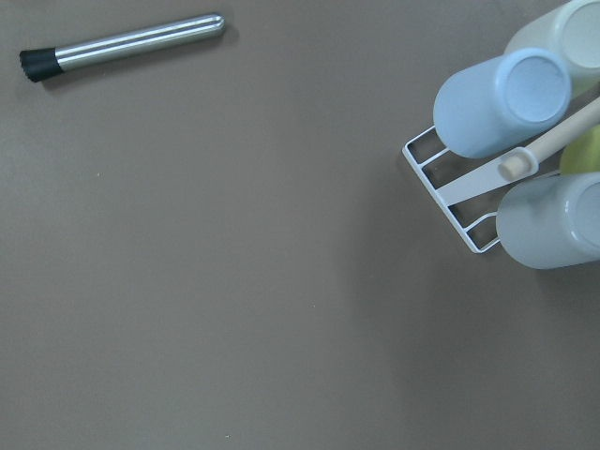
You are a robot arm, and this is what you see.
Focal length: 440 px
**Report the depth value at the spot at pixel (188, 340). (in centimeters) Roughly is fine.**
approx. 43 centimeters

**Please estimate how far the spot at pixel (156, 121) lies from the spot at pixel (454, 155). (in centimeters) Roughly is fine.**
approx. 31 centimeters

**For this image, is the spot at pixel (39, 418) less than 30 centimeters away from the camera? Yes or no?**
no

